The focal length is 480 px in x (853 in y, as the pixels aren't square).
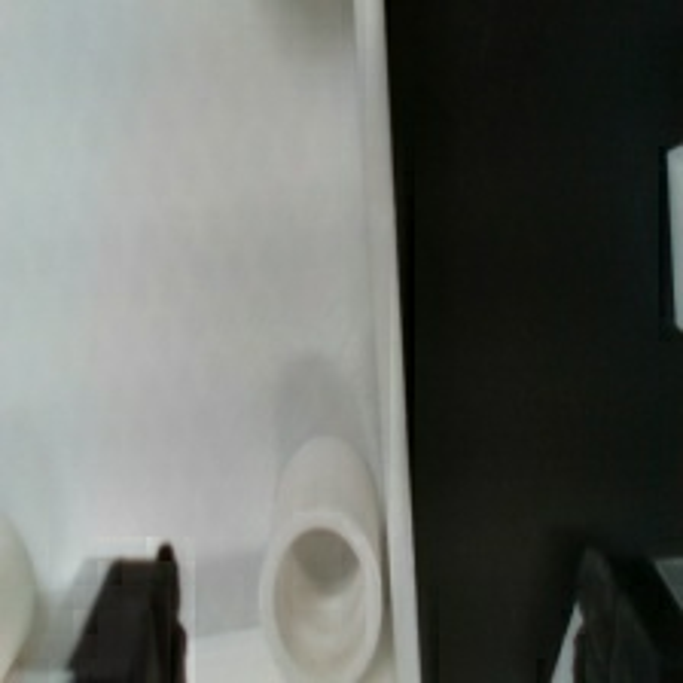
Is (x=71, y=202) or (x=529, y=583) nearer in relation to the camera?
(x=71, y=202)

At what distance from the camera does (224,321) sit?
0.146 m

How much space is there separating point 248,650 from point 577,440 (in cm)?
11.2

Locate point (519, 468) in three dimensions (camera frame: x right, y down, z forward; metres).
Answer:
(0.055, 0.024, 0.154)

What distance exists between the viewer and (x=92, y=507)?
15.7cm

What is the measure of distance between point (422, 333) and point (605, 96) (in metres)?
0.063

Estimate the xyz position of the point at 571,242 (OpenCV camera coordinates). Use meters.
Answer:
(0.066, -0.015, 0.141)

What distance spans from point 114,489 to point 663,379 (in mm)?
173

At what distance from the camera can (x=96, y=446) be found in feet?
0.504

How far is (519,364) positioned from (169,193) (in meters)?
0.108

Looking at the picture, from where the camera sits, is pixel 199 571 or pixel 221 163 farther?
pixel 199 571

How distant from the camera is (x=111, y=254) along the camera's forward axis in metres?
0.143

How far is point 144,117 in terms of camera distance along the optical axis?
136 mm

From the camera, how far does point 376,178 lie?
0.365 ft

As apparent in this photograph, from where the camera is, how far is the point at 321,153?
0.137 m

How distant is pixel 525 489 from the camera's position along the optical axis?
15.5cm

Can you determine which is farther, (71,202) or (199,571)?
(199,571)

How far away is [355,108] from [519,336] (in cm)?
6.3

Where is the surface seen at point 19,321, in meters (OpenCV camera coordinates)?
(-0.099, -0.002, 0.147)

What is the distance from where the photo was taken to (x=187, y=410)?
0.151 meters

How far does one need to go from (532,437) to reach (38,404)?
0.508 feet
